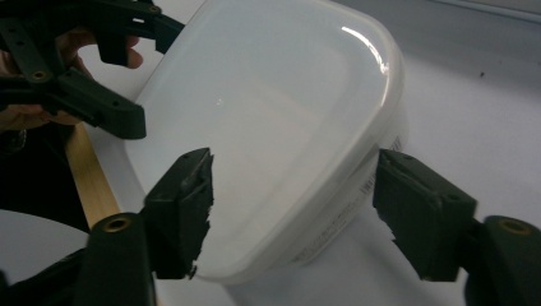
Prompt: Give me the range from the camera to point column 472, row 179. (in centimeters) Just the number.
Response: 13.0

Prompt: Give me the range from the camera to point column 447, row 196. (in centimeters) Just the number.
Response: 6.5

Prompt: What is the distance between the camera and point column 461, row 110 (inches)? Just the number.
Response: 5.7

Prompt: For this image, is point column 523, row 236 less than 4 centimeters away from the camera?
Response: no

